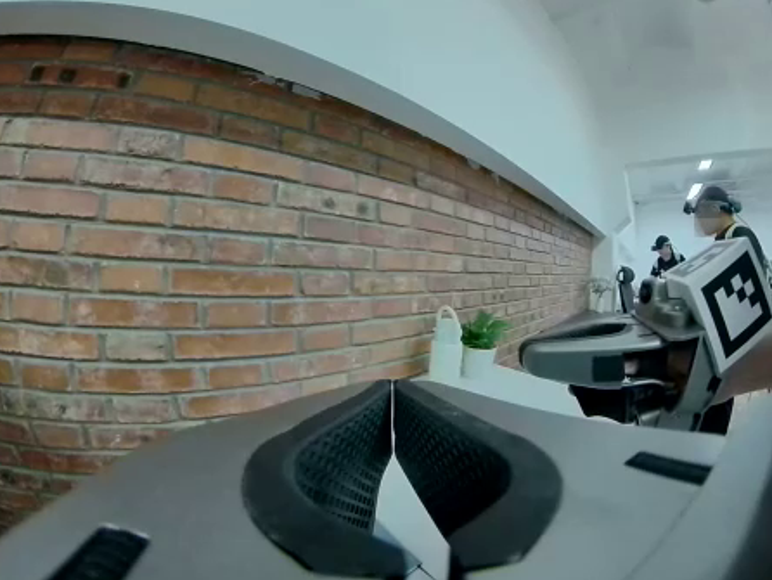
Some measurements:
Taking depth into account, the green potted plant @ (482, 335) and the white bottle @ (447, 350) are 145mm apart.
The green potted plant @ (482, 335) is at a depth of 721mm.
